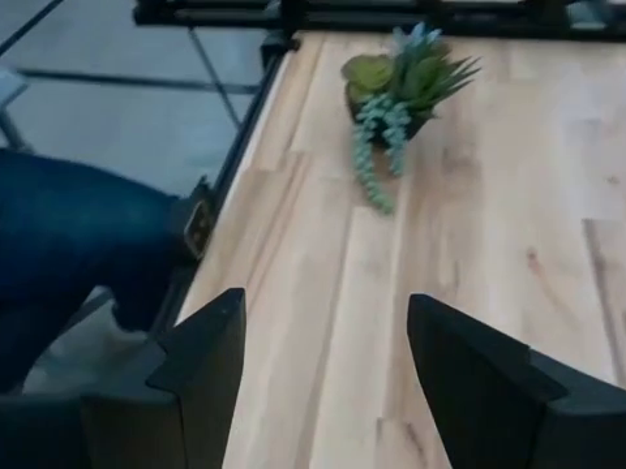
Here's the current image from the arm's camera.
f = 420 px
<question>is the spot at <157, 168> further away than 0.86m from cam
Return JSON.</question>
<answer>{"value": true}</answer>
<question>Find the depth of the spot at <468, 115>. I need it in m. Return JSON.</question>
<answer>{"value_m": 0.530}</answer>
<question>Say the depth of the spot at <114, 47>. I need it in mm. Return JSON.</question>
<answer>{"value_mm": 2110}</answer>
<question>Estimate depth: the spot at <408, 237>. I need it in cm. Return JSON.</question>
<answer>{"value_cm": 42.3}</answer>
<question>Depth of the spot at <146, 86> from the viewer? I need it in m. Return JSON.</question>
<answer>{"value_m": 1.890}</answer>
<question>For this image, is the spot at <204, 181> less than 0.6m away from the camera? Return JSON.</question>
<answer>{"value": true}</answer>
